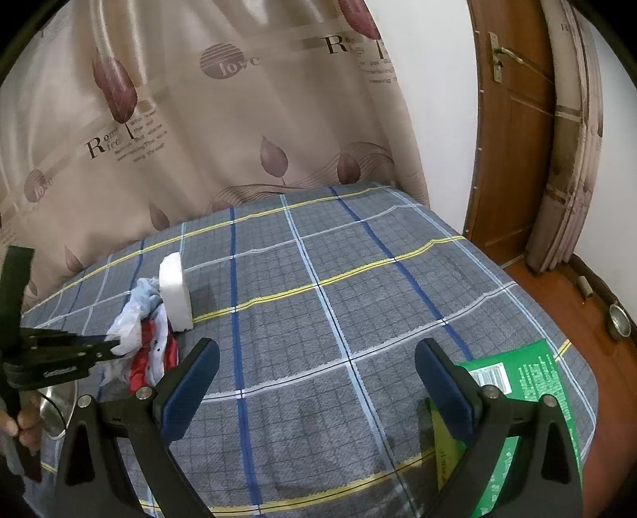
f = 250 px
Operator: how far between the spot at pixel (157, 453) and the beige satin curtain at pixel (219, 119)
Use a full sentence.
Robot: Measured point to point, the spot at pixel (157, 453) and the beige satin curtain at pixel (219, 119) are 46.9 centimeters apart.
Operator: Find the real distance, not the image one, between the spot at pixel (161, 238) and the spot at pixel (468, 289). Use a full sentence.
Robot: The direct distance between the spot at pixel (161, 238) and the spot at pixel (468, 289) works out to 52.8 centimeters.
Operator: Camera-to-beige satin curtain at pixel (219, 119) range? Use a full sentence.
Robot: The depth at the beige satin curtain at pixel (219, 119) is 35.5 centimeters.
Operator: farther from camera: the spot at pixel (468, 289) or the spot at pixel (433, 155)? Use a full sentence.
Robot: Of the spot at pixel (468, 289) and the spot at pixel (433, 155), the more distant from the viewpoint is the spot at pixel (433, 155).
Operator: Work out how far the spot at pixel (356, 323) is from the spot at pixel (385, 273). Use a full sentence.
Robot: Measured point to point, the spot at pixel (356, 323) and the spot at pixel (385, 273) are 8.1 centimeters apart.
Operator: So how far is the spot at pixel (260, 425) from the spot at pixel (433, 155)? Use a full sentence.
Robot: The real-world distance between the spot at pixel (260, 425) and the spot at pixel (433, 155) is approximately 66.7 centimeters.
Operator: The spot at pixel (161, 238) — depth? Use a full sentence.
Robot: The z-distance from the camera to the spot at pixel (161, 238) is 42.1 centimeters.
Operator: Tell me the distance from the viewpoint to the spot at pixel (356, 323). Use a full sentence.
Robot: The spot at pixel (356, 323) sits 23.8 centimeters from the camera.
